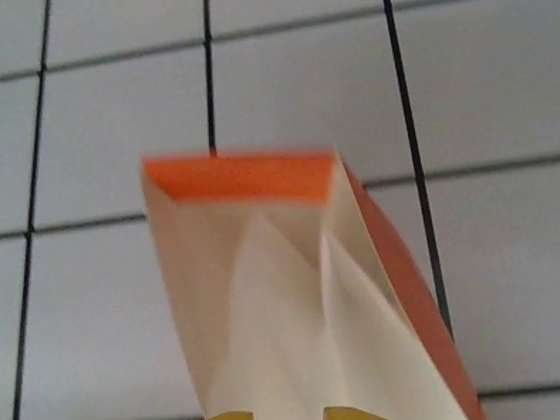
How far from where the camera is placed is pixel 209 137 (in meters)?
0.293

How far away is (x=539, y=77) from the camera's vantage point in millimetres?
275

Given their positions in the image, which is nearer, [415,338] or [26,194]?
[415,338]

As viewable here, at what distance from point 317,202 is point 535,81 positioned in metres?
0.191

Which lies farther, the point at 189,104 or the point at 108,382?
the point at 189,104

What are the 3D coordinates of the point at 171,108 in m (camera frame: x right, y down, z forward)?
(-0.058, -0.054, 0.303)

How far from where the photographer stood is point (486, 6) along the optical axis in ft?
0.967

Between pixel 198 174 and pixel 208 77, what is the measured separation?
17.8 centimetres

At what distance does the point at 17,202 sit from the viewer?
0.976 feet

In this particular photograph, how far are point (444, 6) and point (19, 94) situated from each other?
24.1cm

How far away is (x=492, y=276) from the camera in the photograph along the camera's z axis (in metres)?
0.244

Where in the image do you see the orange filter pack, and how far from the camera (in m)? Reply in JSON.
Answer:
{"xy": [236, 175], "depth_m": 0.139}

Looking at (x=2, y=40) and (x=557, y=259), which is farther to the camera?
(x=2, y=40)

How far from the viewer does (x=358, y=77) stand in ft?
0.956

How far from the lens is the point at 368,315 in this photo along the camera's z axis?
130mm

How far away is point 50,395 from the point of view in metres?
0.257

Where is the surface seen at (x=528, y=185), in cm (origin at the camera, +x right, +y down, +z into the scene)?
(11.3, -1.1, 25.7)
